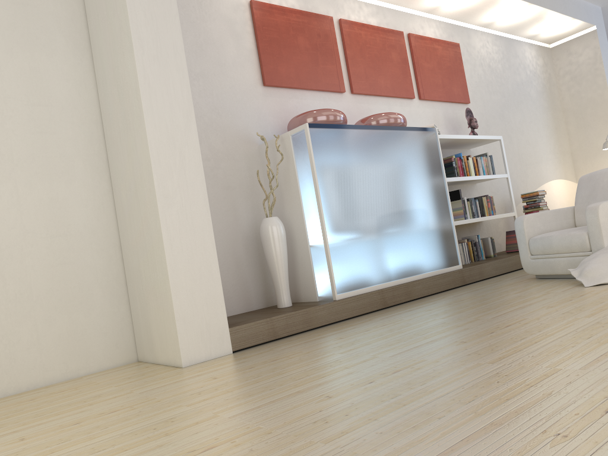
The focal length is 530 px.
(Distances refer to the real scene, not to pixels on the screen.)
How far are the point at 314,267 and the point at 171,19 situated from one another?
2074mm

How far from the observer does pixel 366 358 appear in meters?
2.58

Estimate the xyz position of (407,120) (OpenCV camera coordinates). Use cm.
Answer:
(118, -122, 597)

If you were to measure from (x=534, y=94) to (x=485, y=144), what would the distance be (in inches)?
69.7

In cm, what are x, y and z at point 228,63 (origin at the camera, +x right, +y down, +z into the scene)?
(-65, -142, 455)

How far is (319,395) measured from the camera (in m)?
2.06

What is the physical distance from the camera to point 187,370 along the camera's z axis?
10.0ft

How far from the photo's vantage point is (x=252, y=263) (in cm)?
442

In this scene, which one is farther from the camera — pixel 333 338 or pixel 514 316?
pixel 333 338

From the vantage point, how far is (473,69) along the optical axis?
6995 mm

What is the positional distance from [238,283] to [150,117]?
160 cm

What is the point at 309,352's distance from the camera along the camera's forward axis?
298cm

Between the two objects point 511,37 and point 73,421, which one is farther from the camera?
point 511,37

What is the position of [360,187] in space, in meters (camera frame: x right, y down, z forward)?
(0.47, -0.33, 4.37)

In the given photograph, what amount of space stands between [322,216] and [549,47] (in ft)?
21.3

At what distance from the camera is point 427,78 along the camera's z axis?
20.6 ft

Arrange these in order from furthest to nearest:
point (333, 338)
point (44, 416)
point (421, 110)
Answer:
point (421, 110), point (333, 338), point (44, 416)

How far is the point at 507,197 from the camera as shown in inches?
278

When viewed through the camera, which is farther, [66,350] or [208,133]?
[208,133]

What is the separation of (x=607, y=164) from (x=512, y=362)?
7240mm

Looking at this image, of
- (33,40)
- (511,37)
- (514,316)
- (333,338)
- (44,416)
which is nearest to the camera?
(44,416)

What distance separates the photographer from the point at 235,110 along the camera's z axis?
14.9 feet

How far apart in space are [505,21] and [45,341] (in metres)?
6.85
